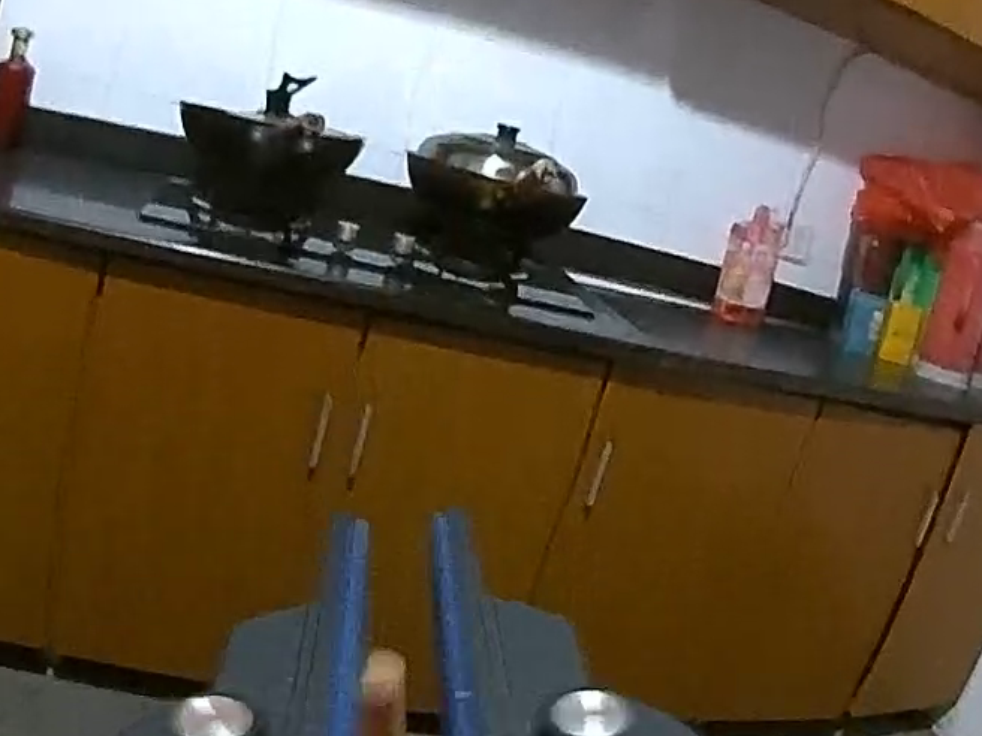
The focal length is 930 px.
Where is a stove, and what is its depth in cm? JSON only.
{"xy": [380, 261], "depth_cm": 142.6}
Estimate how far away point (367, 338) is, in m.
1.291
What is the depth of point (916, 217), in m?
1.809
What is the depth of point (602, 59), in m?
1.837
